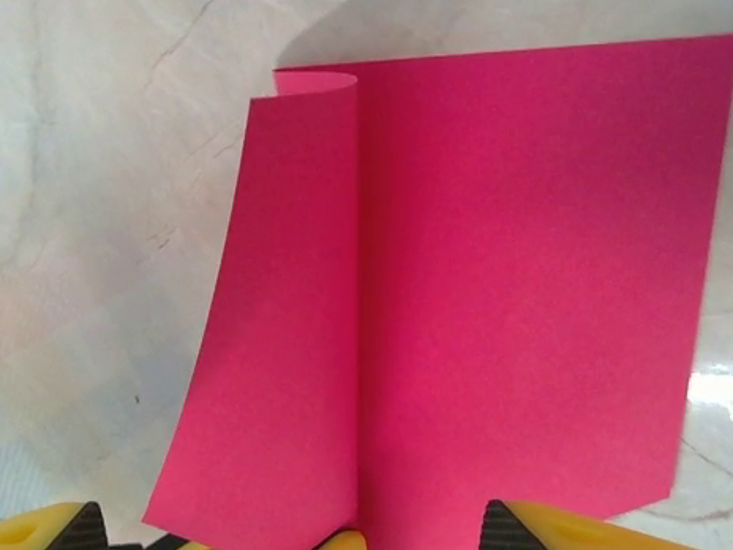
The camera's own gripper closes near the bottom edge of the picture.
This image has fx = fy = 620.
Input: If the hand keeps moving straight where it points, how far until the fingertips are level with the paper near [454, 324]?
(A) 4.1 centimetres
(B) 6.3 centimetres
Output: B
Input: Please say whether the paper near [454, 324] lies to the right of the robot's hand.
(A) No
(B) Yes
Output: B
